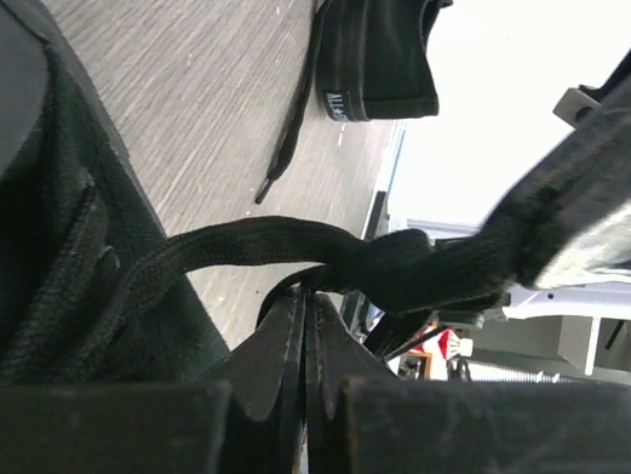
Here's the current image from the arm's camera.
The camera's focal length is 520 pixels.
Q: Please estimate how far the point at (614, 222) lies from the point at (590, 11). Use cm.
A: About 64.3 cm
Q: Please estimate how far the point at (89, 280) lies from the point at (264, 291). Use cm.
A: About 20.6 cm
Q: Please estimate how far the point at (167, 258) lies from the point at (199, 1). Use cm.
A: About 12.2 cm
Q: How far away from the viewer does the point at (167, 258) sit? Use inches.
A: About 4.3 in
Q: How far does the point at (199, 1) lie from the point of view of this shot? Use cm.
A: About 19.0 cm
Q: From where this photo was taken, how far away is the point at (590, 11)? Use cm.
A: About 59.9 cm
